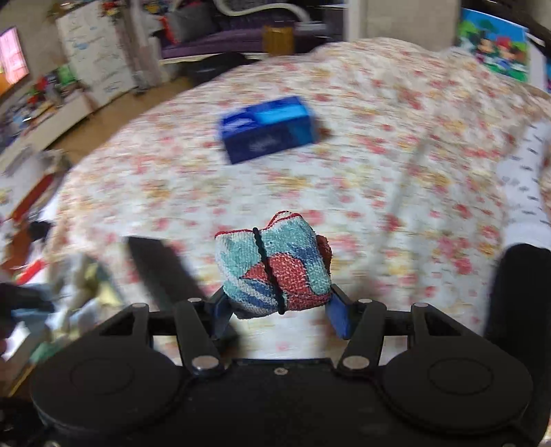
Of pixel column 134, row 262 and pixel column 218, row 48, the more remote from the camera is pixel column 218, row 48.
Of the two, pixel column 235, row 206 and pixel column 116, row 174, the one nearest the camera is pixel column 235, row 206.
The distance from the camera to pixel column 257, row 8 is 1.45 m.
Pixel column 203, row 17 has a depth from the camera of 1.53 m.
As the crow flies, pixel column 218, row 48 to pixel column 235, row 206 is 1.58 m.
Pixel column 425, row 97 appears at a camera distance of 0.46 m.
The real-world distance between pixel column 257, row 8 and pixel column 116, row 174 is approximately 1.90 m.
